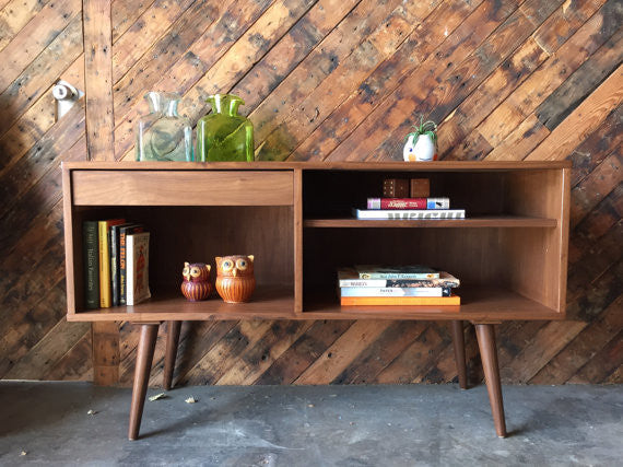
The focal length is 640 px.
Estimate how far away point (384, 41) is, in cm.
192.3
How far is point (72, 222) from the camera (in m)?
1.616
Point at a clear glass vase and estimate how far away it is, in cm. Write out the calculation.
Location: (163, 131)
Opposite edges: (160, 93), (166, 160)
Size in the image = √((166 − 160)² + (160 − 93)²) = 67 px
True size ≈ 18.5 cm
Distance = focal length × true size / size in the image = 640 × 18.5 / 67 = 176.7 cm
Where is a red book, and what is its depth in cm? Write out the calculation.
Location: (408, 203)
Opposite edges: (367, 203), (449, 203)
Size in the image = 449 − 367 = 82 px
True size ≈ 21.7 cm
Distance = focal length × true size / size in the image = 640 × 21.7 / 82 = 169.4 cm
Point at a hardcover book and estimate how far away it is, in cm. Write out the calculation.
Location: (356, 281)
Opposite edges: (338, 279), (459, 282)
Size in the image = √((459 − 338)² + (282 − 279)²) = 121 px
True size ≈ 32.8 cm
Distance = focal length × true size / size in the image = 640 × 32.8 / 121 = 173.5 cm
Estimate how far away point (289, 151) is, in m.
1.946
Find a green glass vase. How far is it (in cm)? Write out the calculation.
Location: (224, 131)
Opposite edges: (224, 94), (224, 160)
Size in the image = 160 − 94 = 66 px
True size ≈ 18.1 cm
Distance = focal length × true size / size in the image = 640 × 18.1 / 66 = 175.5 cm
